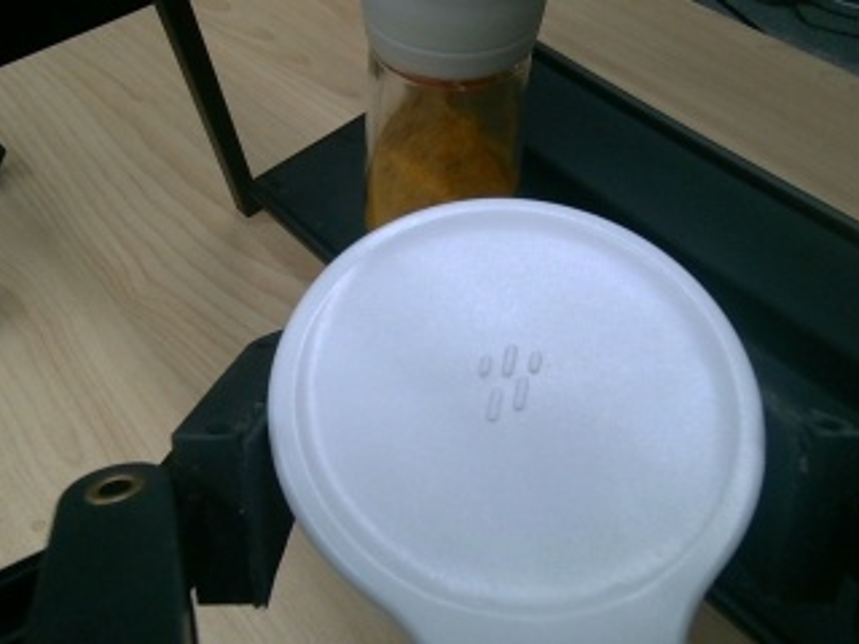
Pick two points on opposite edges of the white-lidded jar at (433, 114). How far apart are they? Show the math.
Physical span ≈ 5.1 cm
Opposite edges: (369, 114), (519, 114)
Span in the image = 519 - 369 = 150 px
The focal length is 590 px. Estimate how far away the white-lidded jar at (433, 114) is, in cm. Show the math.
Depth = focal length × physical span / span in the image = 590 × 5.1 / 150 = 20.1 cm
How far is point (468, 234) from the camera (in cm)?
7.0
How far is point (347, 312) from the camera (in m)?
0.07
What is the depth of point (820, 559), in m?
0.06
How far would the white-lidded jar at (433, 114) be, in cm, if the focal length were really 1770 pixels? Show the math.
Depth = focal length × physical span / span in the image = 1770 × 5.1 / 150 = 60.2 cm
